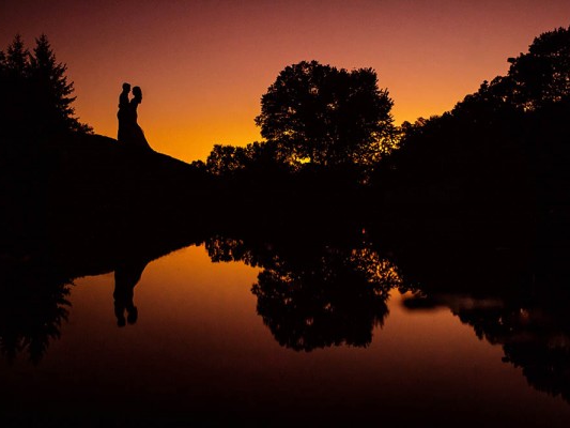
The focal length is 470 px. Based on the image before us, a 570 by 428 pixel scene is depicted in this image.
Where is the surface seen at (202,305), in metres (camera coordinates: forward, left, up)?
(8.39, 1.46, -1.62)

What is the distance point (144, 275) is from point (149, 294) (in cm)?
198

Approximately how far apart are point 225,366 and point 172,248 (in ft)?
36.6

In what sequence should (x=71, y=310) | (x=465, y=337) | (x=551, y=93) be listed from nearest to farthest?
(x=465, y=337), (x=71, y=310), (x=551, y=93)

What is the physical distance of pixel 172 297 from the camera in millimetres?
8876

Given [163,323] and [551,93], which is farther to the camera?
[551,93]

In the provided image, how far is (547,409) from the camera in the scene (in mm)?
4072

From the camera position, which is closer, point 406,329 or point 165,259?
point 406,329

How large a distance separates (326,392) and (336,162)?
46953 mm

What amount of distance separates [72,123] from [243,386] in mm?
56029

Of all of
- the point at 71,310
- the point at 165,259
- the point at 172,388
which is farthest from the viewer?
the point at 165,259

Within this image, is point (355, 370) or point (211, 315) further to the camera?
point (211, 315)

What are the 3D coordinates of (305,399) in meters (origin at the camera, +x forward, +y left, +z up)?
(4.31, -0.19, -1.69)

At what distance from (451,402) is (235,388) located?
6.60 feet

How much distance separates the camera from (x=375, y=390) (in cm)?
452

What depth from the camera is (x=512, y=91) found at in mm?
37331

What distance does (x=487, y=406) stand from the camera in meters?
4.17

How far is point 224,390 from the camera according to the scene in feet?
15.0

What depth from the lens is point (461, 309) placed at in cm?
762

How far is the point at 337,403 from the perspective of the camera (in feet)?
13.9

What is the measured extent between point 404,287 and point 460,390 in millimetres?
5064

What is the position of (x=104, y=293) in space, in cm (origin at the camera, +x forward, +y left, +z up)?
(883, 336, -148)

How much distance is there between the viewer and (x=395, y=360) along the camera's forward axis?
214 inches
